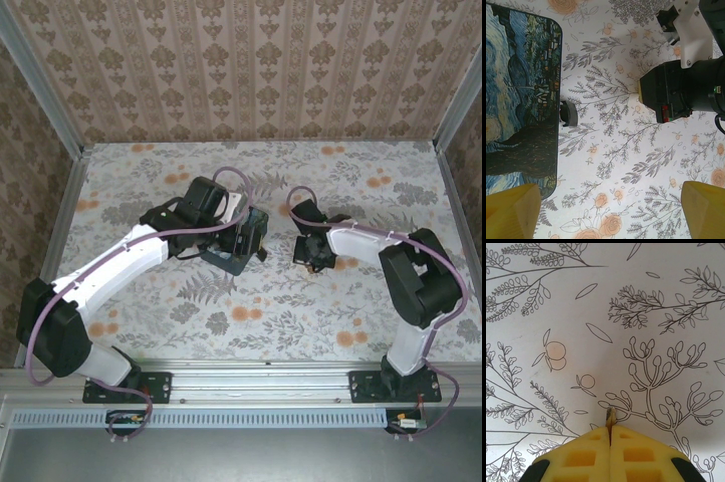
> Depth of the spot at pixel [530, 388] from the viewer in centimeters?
9.4
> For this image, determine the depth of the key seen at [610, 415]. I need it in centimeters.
9.3
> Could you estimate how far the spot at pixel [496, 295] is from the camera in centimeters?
8.8
